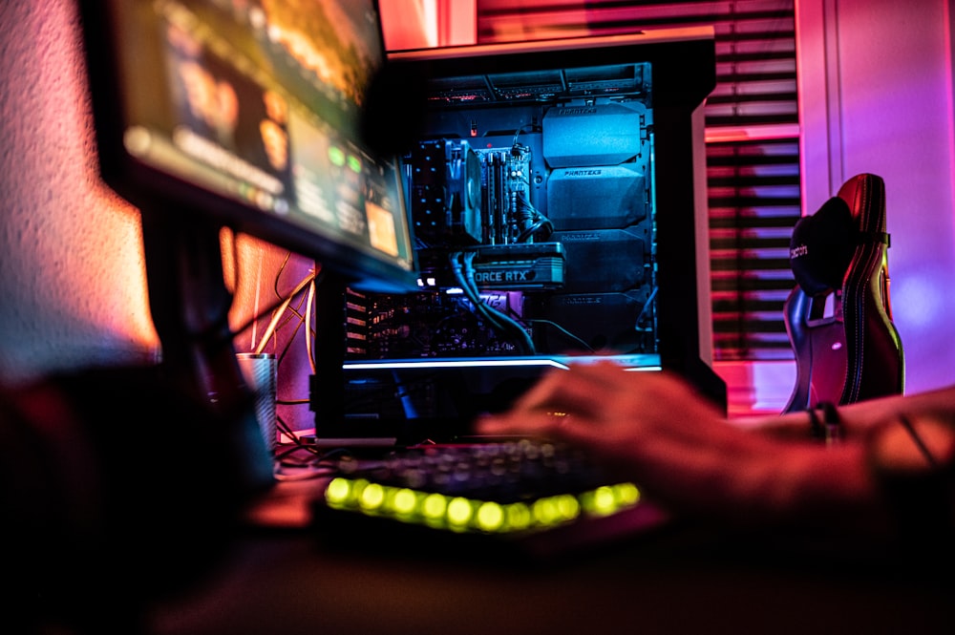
The estimated depth of the keyboard at (483,491) from the camera is 59 cm.
The monitor stand at (201,329) is at a depth of 79 cm.
Looking through the camera, the chair backrest at (843,302) is about 190 cm away.
The depth offset of the spot at (550,264) relative to the spot at (17,141) is 68 cm.
The distance between the lens and the spot at (630,100) is 147 cm.
The spot at (38,31) is at a depth of 79 cm.
The 3D distance between the chair backrest at (843,302) and the keyboard at (483,491) comes to 153 cm.
The direct distance between the spot at (550,264) and the monitor stand at (201,329) works out to 75 cm.
